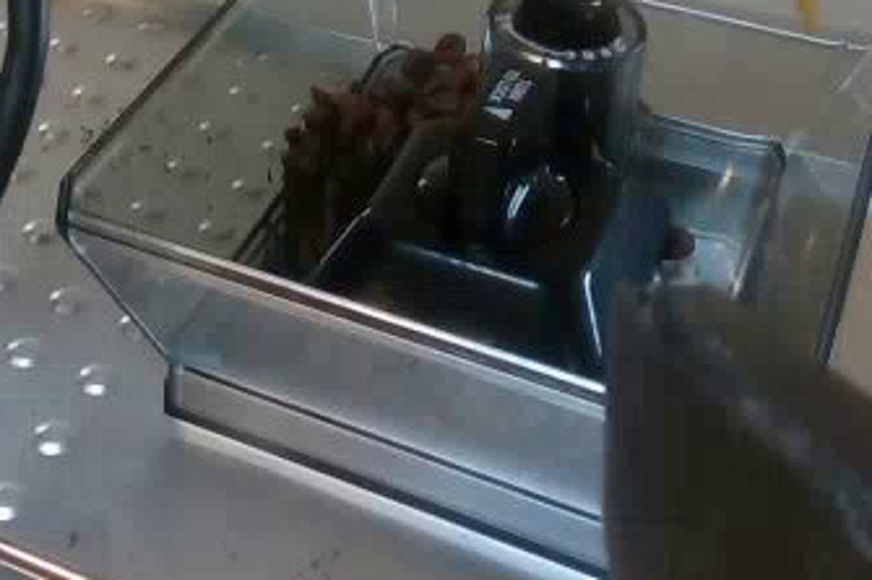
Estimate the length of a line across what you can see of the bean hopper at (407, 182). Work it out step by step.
Physical size ≈ 13.6 cm
Opposite edges: (126, 111), (845, 293)
Size in pixels = √((845 - 126)² + (293 - 111)²) = 742 px
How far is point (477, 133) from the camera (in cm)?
31.3
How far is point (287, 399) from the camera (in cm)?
30.9
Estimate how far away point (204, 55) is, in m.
0.34
